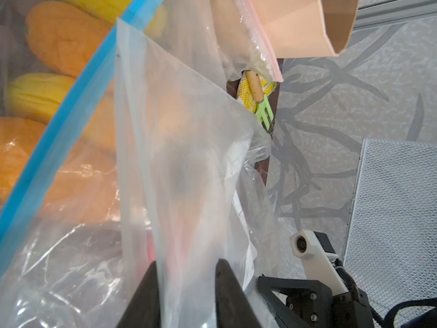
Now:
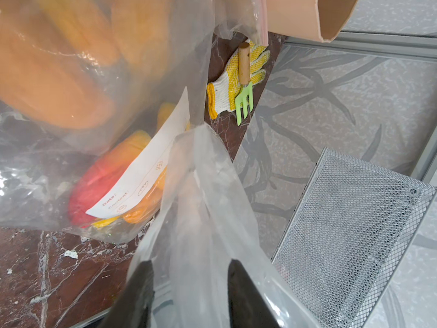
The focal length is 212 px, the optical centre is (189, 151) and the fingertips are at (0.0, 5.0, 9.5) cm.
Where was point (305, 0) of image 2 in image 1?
[312, 32]
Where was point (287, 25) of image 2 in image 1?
[295, 52]
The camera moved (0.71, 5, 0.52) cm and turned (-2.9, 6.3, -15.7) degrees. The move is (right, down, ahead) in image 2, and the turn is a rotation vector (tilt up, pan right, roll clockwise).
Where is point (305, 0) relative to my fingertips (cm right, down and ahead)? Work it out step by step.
In image 1: (312, 32)
Lens distortion: small
With the camera's turn undone = (312, 32) rotated by (2.9, -6.3, 15.7) degrees = (313, 59)
Parallax in y = 59 - 0 = 59 px
Pixels from centre = 59 - 151 = -92 px
Depth = (focal length × move down - pixels from centre × move ahead) / parallax = (212 × 5 - (-92) × 0.52) / 59 = (1060 - (-47.84)) / 59 = 1107.84 / 59 = 18.8 cm
Right of the camera ≈ 10.4 cm
Down from the camera ≈ -12.6 cm
Offset = (right, down, depth) - fingertips = (10.4, -12.6, 18.8) - (0.0, 5.0, 9.5) = (10.4, -17.6, 9.3) cm
Would the fingertips close on that exact spot? no
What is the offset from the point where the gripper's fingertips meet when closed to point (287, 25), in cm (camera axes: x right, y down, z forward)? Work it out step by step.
In image 1: (295, 52)
Lens distortion: small
With the camera's turn undone = (295, 52) rotated by (2.9, -6.3, 15.7) degrees = (292, 73)
Parallax in y = 73 - 25 = 48 px
Pixels from centre = 73 - 151 = -78 px
Depth = (focal length × move down - pixels from centre × move ahead) / parallax = (212 × 5 - (-78) × 0.52) / 48 = (1060 - (-40.56)) / 48 = 1100.56 / 48 = 22.9 cm
Right of the camera ≈ 10.6 cm
Down from the camera ≈ -12.8 cm
Offset = (right, down, depth) - fingertips = (10.6, -12.8, 22.9) - (0.0, 5.0, 9.5) = (10.6, -17.8, 13.4) cm
Would the fingertips close on that exact spot? no
